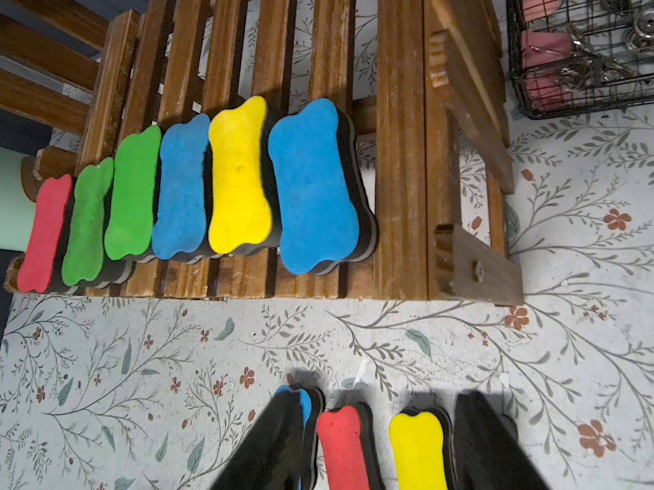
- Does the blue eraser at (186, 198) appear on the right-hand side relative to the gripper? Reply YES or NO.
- NO.
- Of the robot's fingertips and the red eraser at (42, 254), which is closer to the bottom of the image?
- The robot's fingertips.
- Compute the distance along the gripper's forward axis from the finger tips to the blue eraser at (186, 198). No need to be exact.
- 12 cm.
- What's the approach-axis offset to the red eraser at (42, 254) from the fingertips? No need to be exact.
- 14 cm.
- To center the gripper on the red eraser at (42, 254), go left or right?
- Left.
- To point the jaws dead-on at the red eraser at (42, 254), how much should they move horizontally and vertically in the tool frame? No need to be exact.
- 22 cm left; 6 cm down.
